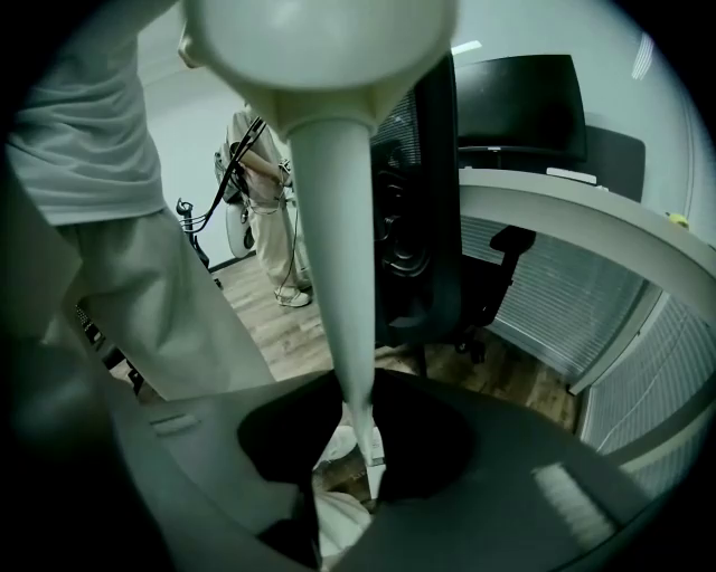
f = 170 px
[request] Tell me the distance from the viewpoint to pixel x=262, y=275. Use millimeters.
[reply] I'd say 1811 mm.
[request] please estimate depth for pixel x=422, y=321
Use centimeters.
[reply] 38.0 cm, roughly.
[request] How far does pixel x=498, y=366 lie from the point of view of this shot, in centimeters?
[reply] That's 62.6 cm.
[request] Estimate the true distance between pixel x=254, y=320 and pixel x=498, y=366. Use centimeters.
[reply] Roughly 155.9 cm.
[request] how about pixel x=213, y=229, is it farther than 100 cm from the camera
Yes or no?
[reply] yes
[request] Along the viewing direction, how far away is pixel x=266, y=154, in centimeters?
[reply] That's 76.4 cm.
